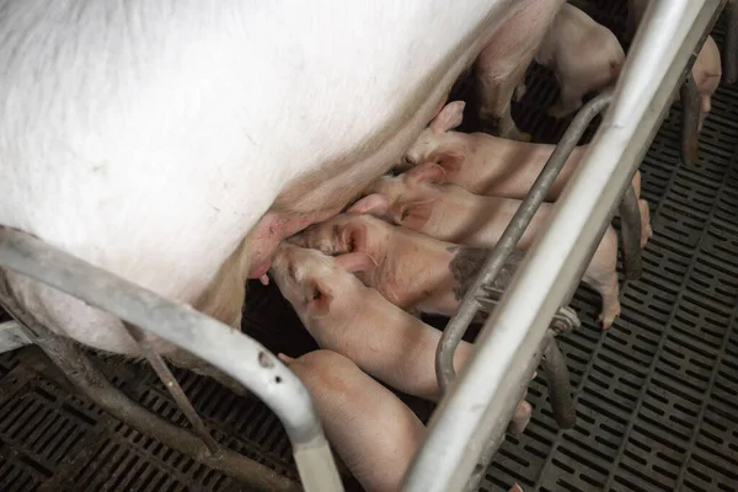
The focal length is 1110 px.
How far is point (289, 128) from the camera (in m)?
1.242
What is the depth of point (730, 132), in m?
1.936
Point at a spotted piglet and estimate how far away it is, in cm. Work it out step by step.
Pixel: (475, 222)
Endpoints: (372, 185), (615, 273)
Size in pixels = sqrt((615 - 372)^2 + (273 - 185)^2) = 258 px
True size ≈ 38.7 cm
Depth = focal length * true size / size in pixels = 1110 * 38.7 / 258 = 166.5 cm
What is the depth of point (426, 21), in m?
1.318
